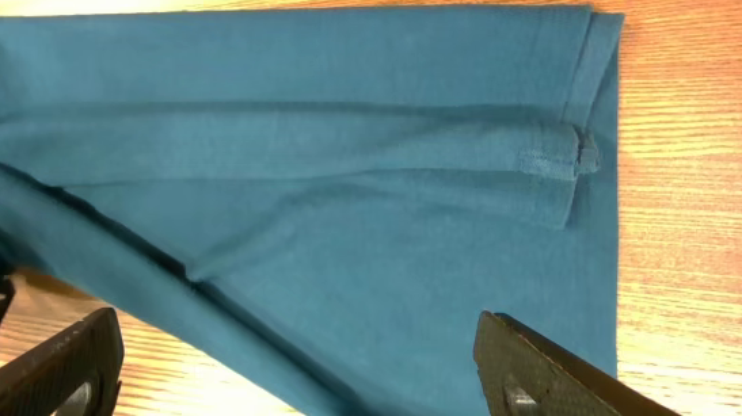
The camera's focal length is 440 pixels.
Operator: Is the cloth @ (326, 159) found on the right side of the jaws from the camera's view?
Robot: yes
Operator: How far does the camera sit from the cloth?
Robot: 29.3 centimeters
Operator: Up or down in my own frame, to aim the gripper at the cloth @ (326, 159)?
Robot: down
